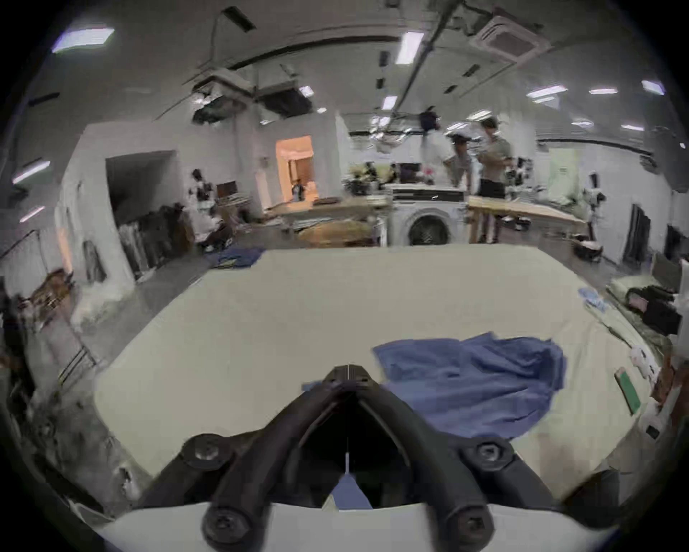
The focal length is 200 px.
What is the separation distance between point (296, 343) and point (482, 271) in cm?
77.8

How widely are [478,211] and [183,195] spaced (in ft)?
17.480

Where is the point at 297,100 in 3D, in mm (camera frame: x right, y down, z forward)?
(-1220, -4500, 3859)

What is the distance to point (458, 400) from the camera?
11.85 inches

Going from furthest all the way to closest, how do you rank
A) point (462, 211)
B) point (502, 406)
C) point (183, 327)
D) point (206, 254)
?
point (206, 254) > point (462, 211) > point (183, 327) > point (502, 406)

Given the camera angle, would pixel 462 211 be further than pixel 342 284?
Yes

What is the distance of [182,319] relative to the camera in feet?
1.859

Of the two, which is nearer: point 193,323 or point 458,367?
point 458,367

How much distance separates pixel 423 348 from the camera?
1.375 ft

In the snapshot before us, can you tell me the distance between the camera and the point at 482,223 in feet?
7.792

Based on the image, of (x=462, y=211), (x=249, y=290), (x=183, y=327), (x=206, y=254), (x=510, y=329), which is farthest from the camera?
(x=206, y=254)

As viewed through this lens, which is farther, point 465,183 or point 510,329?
point 465,183

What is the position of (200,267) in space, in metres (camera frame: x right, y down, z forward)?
(-2.228, -0.145, 2.644)

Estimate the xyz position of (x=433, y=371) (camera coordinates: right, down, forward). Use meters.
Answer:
(0.179, 0.193, 0.362)

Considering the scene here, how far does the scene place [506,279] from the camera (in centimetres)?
66.7

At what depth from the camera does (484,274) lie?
2.384 ft

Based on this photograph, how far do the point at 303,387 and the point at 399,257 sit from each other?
0.737 metres

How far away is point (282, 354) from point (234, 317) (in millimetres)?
245

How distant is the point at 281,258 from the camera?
1000 mm

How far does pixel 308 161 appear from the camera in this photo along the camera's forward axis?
5.738m

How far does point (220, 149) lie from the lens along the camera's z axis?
4.302 meters

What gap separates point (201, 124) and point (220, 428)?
20.786 ft

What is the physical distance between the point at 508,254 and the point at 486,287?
47.9 centimetres
